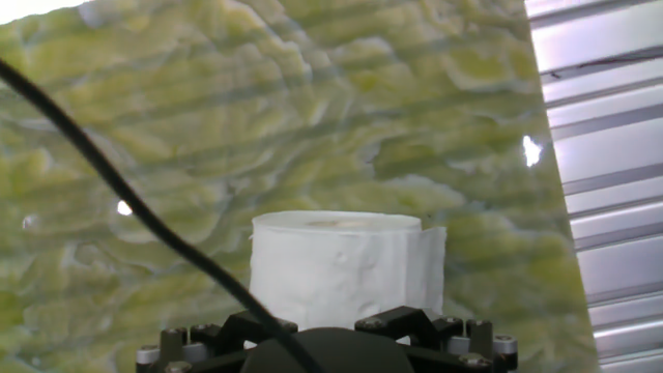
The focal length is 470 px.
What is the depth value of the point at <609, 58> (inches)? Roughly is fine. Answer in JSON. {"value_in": 13}
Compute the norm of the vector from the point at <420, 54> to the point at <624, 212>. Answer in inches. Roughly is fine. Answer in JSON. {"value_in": 7}
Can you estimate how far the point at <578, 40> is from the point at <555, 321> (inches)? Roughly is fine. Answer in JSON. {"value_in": 8}
